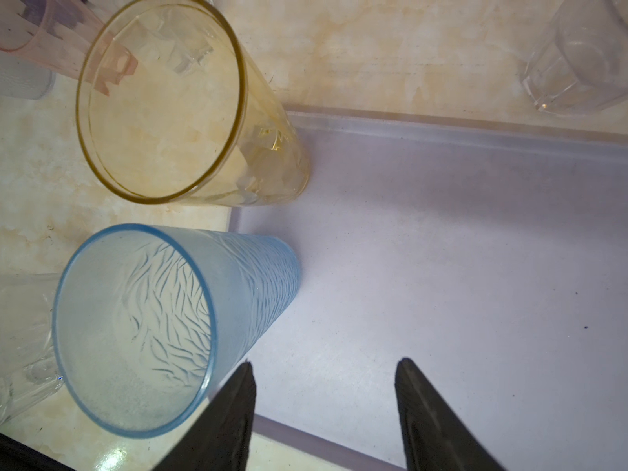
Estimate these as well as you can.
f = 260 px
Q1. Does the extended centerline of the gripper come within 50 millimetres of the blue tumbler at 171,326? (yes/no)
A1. No

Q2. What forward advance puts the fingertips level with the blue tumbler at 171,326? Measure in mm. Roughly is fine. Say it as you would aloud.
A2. Sixty-two millimetres

